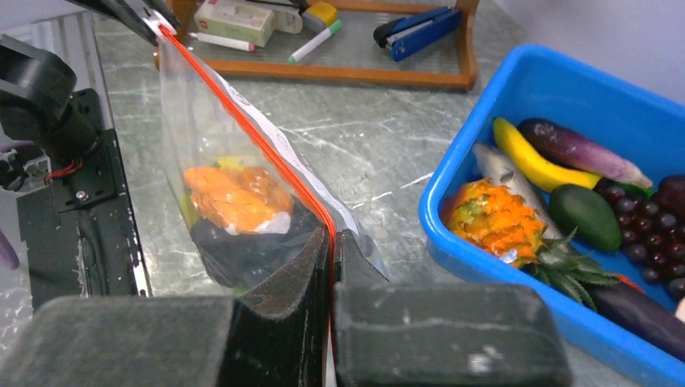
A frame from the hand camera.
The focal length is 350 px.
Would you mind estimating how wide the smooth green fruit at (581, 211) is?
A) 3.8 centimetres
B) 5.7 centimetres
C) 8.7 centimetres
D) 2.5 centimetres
B
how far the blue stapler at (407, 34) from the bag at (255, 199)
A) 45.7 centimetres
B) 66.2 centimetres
A
